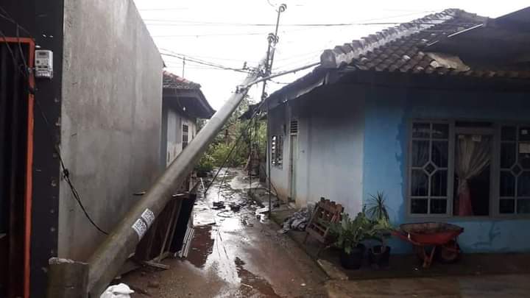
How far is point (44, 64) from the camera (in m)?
3.211
